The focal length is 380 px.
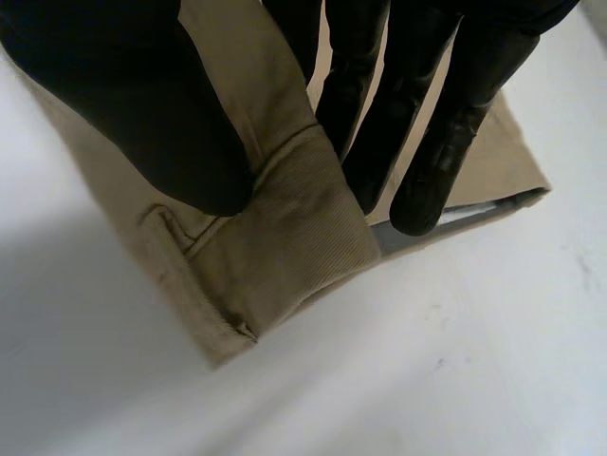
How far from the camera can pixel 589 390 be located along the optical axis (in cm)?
28.7

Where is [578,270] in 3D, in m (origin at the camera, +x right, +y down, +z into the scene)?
(0.248, 0.040, 0.331)

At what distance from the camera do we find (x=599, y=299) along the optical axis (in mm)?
332

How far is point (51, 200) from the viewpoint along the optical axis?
162mm

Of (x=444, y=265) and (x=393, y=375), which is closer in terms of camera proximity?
(x=393, y=375)

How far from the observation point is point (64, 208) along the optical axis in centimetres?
16.3

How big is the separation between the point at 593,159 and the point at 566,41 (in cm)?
19.0

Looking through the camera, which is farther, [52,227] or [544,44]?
[544,44]

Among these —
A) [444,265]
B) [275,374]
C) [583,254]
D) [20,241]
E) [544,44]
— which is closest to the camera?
[20,241]

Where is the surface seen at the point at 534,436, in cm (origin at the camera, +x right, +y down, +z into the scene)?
(15.7, 14.2, 24.9)

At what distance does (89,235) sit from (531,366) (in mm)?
296

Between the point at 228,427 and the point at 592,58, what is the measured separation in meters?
0.657

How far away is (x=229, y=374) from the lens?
17.4 cm

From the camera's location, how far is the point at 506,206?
31.1 cm

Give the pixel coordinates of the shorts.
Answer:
(294,227)

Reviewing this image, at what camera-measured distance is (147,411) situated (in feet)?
0.513

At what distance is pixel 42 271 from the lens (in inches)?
6.05

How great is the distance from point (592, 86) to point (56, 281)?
62.3 centimetres
